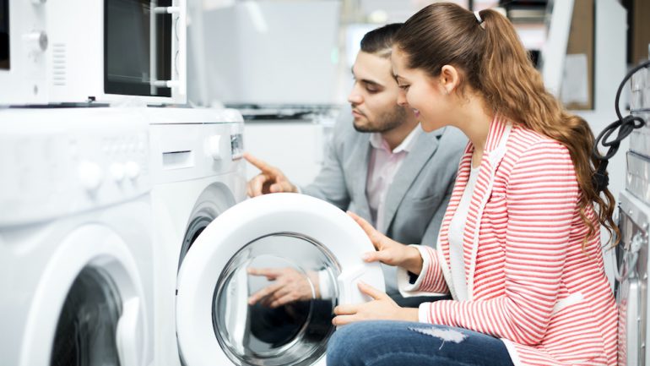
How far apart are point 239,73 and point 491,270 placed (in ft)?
9.58

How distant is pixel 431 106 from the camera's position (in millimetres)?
1388

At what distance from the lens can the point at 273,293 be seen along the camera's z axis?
5.67ft

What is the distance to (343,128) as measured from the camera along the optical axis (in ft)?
6.92

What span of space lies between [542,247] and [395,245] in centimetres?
44

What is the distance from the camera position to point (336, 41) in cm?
406

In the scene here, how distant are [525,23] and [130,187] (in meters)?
2.96

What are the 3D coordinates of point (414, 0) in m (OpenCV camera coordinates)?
(0.67, -1.37, 5.13)

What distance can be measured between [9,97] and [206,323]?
0.57 metres

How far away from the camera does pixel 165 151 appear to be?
129cm

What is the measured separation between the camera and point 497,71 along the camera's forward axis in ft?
4.28

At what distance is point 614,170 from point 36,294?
1.97m

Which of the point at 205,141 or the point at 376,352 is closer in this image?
the point at 376,352

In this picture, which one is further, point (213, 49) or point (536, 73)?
point (213, 49)

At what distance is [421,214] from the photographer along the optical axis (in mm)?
1883

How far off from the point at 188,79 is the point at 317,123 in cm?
70

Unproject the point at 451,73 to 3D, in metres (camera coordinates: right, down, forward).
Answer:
(0.25, -0.22, 1.34)

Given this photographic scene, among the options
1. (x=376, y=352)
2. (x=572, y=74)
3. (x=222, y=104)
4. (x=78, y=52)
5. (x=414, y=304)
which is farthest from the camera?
(x=222, y=104)

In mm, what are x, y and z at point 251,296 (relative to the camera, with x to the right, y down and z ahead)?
(-192, 294, 1778)

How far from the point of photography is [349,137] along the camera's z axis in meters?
2.08

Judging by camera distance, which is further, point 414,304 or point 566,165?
point 414,304

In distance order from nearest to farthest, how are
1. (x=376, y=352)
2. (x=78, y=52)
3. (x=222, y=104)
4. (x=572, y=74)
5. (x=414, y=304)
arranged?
(x=376, y=352), (x=78, y=52), (x=414, y=304), (x=572, y=74), (x=222, y=104)

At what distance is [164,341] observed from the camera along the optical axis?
129cm
